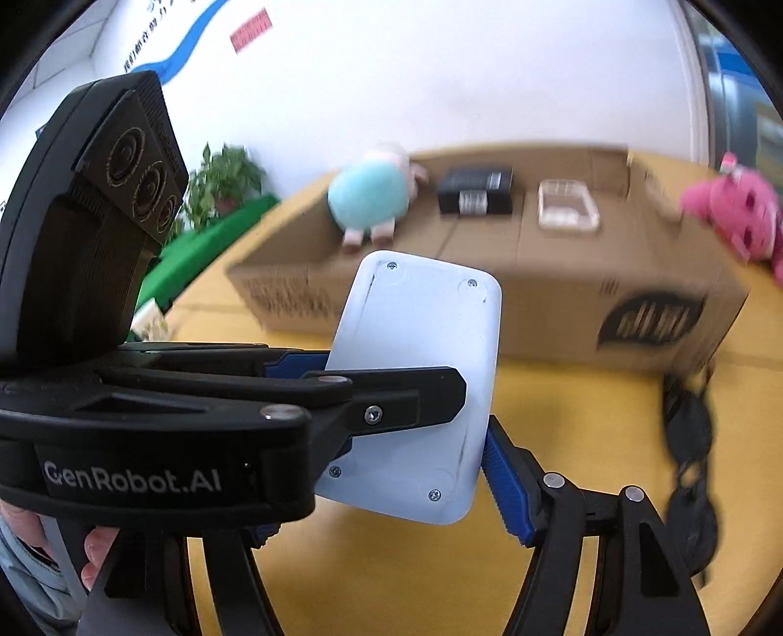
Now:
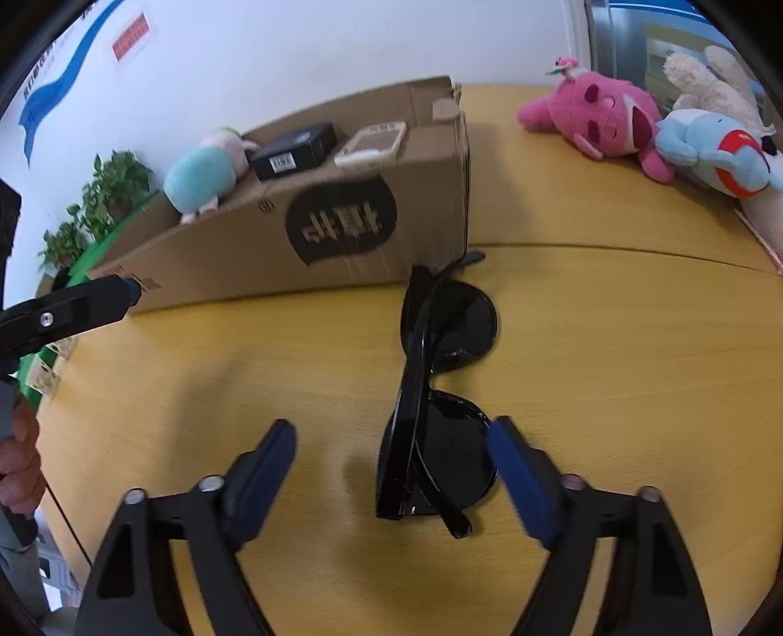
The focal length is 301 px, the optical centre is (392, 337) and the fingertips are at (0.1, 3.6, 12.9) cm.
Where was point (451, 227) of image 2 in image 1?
[711, 340]
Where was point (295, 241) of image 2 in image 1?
[606, 324]
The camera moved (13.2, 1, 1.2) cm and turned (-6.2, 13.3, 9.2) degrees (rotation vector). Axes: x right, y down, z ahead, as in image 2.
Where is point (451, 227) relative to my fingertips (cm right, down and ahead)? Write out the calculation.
Match in image 1: (711, 340)
Lens distortion: too large to triangulate
Estimated depth ≈ 12.5 cm
Right of the camera ≈ 2.6 cm
Down from the camera ≈ -4.9 cm
Offset = (right, down, depth) - fingertips = (2.6, -4.9, 12.5) - (0.1, 3.6, 12.9) = (2.5, -8.5, -0.4) cm
Is that point where the fingertips would close? no
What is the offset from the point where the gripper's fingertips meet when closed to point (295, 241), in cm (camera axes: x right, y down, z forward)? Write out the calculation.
Match in image 1: (606, 324)
Lens distortion: too large to triangulate
Estimated depth ≈ 14.0 cm
Right of the camera ≈ -4.9 cm
Down from the camera ≈ -4.8 cm
Offset = (right, down, depth) - fingertips = (-4.9, -4.8, 14.0) - (0.1, 3.6, 12.9) = (-5.0, -8.4, 1.1) cm
Is that point where the fingertips would close? no
